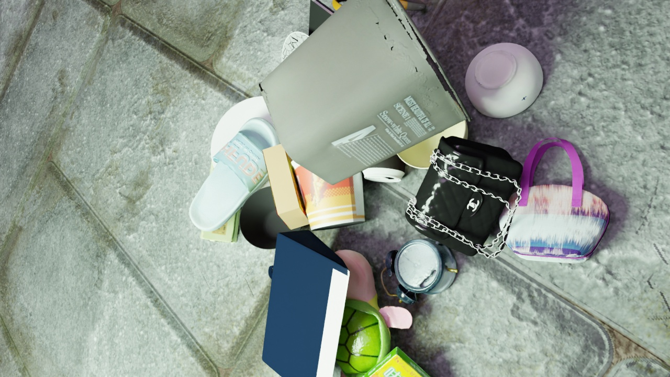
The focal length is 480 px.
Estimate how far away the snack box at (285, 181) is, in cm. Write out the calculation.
Opposite edges: (273, 146), (296, 229)
Real span ~ 15.3 cm
Span in pixels = sqrt((296 - 273)**2 + (229 - 146)**2) = 86 px
Depth = focal length * real span / span in pixels = 480 * 15.3 / 86 = 85.4 cm
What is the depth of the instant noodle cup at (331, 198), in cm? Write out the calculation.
Opposite edges: (299, 189), (363, 189)
Real span ~ 11.0 cm
Span in pixels = 363 - 299 = 64 px
Depth = focal length * real span / span in pixels = 480 * 11.0 / 64 = 82.5 cm
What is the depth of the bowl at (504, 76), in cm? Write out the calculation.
Opposite edges: (465, 80), (543, 80)
Real span ~ 11.9 cm
Span in pixels = 543 - 465 = 78 px
Depth = focal length * real span / span in pixels = 480 * 11.9 / 78 = 73.2 cm
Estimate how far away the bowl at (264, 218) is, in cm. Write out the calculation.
Opposite edges: (250, 196), (274, 248)
Real span ~ 10.9 cm
Span in pixels = sqrt((274 - 250)**2 + (248 - 196)**2) = 57 px
Depth = focal length * real span / span in pixels = 480 * 10.9 / 57 = 91.8 cm
